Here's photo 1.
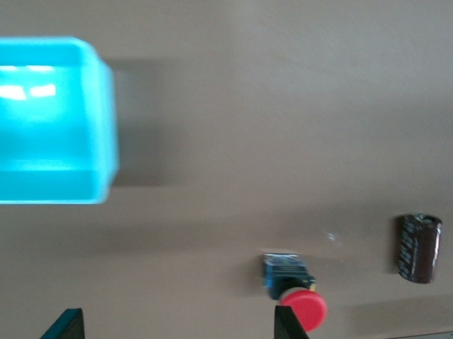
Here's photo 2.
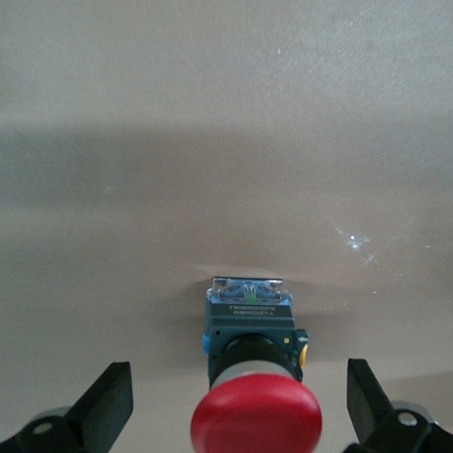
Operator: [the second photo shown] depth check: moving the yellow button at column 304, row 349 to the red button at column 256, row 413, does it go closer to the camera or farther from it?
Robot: closer
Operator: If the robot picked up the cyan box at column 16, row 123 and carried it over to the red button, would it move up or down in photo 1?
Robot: down
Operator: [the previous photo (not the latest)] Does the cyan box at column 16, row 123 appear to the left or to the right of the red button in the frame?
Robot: left
